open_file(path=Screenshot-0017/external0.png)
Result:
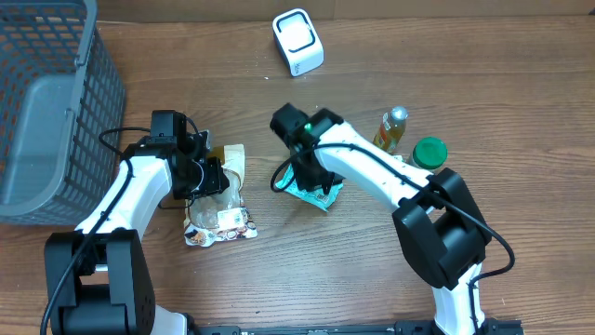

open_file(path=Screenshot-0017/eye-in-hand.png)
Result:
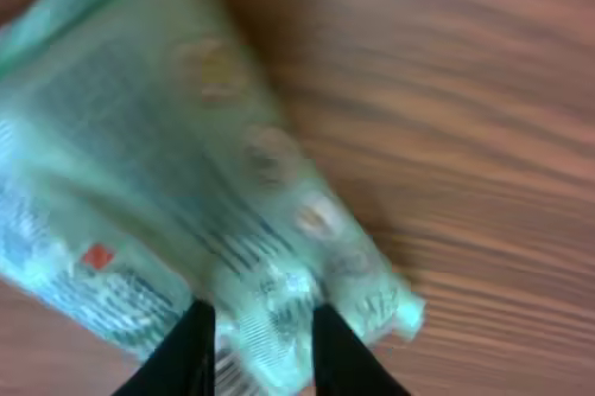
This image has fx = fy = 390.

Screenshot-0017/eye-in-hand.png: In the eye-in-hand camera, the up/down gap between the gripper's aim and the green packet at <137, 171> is 0.037 m up.
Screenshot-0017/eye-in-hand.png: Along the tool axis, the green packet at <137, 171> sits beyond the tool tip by 0.008 m.
